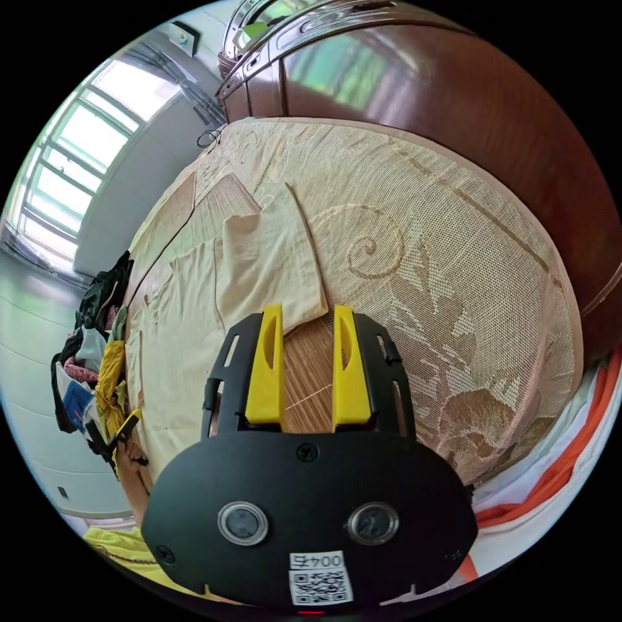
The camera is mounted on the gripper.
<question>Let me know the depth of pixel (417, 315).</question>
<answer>13.6 cm.</answer>
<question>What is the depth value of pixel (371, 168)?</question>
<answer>13.7 cm.</answer>
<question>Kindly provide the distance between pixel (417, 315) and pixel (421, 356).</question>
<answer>3.4 cm.</answer>
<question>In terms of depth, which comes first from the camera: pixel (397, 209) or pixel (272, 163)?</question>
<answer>Pixel (397, 209).</answer>
